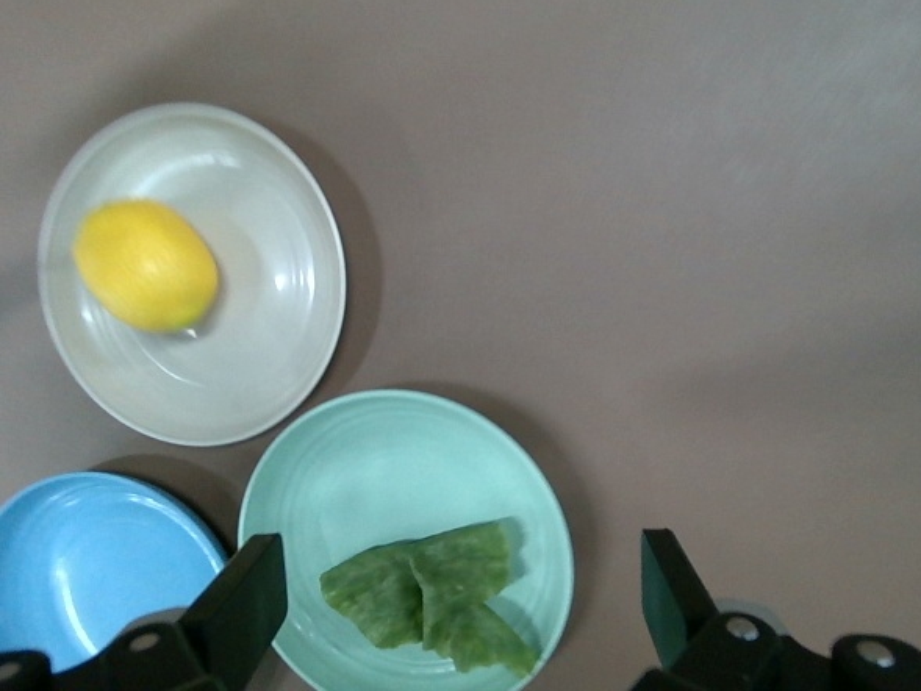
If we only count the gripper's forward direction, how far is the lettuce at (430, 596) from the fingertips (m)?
about 0.161 m
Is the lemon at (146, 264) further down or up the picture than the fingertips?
up
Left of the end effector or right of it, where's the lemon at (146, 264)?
left
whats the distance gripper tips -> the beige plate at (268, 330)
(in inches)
about 9.3 in
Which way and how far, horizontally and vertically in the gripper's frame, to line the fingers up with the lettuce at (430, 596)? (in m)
left by 0.029 m / down by 0.115 m
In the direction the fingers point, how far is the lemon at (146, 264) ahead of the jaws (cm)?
about 16.4 cm
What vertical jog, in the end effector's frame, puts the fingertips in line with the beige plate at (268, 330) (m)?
up by 0.030 m
